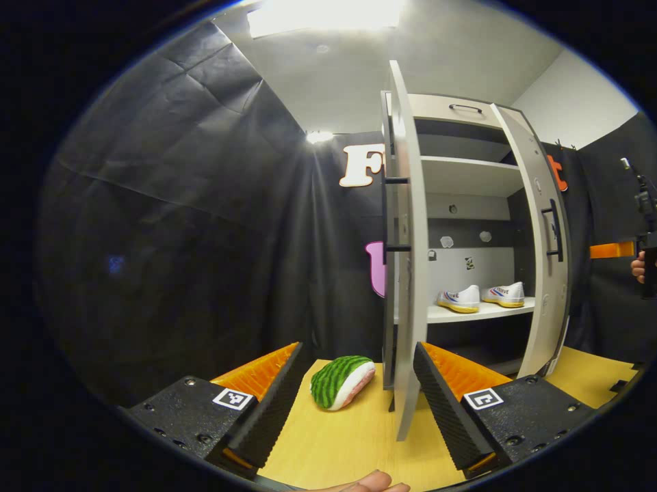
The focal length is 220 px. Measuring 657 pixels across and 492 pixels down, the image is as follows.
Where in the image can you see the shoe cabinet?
(464,109)

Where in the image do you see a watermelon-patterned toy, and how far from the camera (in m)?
(342, 380), 0.472 m

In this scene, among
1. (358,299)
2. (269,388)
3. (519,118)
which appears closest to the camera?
(269,388)

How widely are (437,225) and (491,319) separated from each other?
0.445 m

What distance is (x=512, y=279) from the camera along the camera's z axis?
60.1cm

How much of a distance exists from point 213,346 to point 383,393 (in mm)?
512

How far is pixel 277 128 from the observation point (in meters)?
0.807

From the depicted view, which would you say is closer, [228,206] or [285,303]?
[228,206]

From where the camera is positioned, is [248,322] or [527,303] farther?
[248,322]

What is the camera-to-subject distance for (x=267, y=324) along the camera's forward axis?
2.505 ft

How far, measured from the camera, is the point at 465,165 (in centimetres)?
48.1

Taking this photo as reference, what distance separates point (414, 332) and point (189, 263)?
489 millimetres

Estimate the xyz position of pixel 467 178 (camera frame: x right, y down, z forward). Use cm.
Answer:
(43.3, -24.9, 56.0)

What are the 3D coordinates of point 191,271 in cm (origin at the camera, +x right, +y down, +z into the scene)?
(-33.1, 6.6, 44.5)

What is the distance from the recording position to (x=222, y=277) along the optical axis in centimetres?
55.5

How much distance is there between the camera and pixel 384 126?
50.0cm

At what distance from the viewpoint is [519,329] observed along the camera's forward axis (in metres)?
0.490

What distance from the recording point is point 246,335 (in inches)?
24.75

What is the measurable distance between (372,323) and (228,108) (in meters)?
1.154
